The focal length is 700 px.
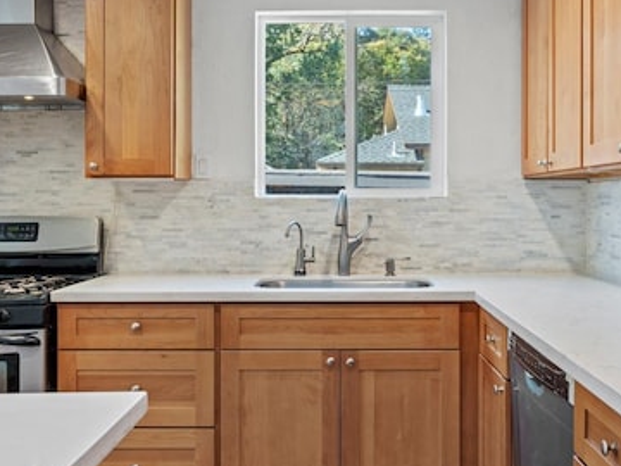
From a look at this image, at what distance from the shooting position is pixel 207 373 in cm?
267

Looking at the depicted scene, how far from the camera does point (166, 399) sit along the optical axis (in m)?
2.68

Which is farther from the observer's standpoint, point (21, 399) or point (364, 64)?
point (364, 64)

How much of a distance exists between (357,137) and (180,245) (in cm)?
96

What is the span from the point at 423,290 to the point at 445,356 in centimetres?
26

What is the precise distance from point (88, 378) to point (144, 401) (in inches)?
62.5

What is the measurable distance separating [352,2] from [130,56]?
3.34ft

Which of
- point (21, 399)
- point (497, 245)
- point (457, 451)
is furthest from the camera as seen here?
point (497, 245)

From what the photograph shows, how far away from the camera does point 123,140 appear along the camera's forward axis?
2.95 metres

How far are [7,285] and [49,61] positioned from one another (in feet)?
3.01

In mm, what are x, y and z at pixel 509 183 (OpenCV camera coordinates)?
(919, -226, 3173)

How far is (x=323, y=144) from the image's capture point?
331 centimetres

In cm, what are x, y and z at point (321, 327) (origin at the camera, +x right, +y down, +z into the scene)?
(4, 35, 265)

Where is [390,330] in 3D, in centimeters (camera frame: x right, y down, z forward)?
(31, 37, 264)

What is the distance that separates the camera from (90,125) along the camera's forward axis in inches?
116

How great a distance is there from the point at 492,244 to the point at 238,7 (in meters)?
1.58

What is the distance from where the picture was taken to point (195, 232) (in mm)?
3232

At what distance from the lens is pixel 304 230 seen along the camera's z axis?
3.22 metres

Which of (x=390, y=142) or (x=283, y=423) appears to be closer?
(x=283, y=423)

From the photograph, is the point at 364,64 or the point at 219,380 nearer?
the point at 219,380

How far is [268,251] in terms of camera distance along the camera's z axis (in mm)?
3221

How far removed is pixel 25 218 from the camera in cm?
325

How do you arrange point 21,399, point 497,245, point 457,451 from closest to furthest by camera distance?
point 21,399
point 457,451
point 497,245
